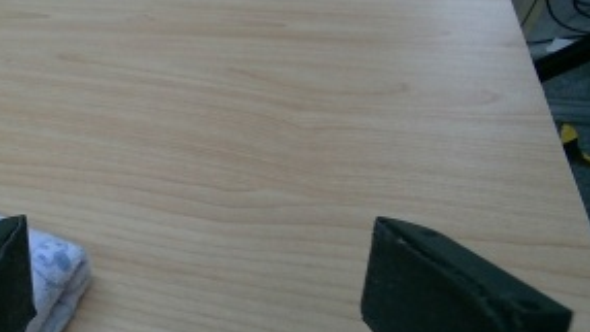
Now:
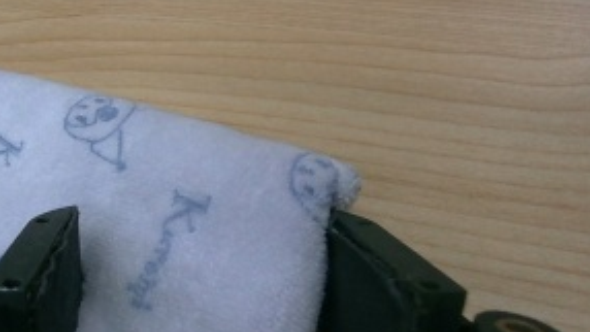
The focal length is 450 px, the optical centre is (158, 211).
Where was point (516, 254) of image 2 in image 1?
[183, 306]
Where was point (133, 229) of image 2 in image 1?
out of view
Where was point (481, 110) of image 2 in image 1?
[191, 219]
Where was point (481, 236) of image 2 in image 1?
[168, 295]
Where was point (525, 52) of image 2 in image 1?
[224, 186]
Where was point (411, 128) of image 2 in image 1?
[149, 229]
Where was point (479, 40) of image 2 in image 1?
[202, 176]
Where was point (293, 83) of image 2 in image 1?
[89, 197]
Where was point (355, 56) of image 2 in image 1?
[130, 182]
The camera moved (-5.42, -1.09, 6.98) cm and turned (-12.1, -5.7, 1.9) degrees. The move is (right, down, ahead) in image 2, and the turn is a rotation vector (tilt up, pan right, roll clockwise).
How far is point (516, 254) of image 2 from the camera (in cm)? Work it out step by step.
In image 1: (183, 306)
Lens distortion: small
With the camera's turn undone = (183, 306) rotated by (12.1, 5.7, -1.9) degrees = (229, 208)
Disparity in x = 229 − 516 = -287 px
Pixels from centre = 229 − 158 = 71 px
Depth = (focal length × move right − pixels from centre × move ahead) / disparity = (450 × (-5.42) − 71 × 6.98) / (-287) = (-2439 − 495.58) / (-287) = -2934.58 / (-287) = 10.2 cm
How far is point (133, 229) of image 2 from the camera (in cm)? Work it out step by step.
In image 1: out of view, so can't triangulate
Depth by eye ≈ 8.6 cm
